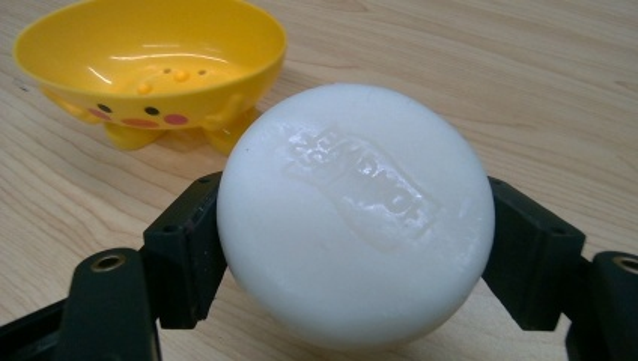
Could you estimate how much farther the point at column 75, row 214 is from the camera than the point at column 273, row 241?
10.0cm
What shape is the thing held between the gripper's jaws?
Round, with smooth edges
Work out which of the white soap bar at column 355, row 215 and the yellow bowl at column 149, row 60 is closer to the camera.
the white soap bar
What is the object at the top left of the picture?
A yellow dish with a cartoon face
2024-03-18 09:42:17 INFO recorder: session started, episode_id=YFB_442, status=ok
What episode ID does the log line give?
The log line gives the episode ID as YFB_442.
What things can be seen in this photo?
A white bar of soap, a yellow dish with a face, black gripper fingers and a wooden-looking tabletop are in view.
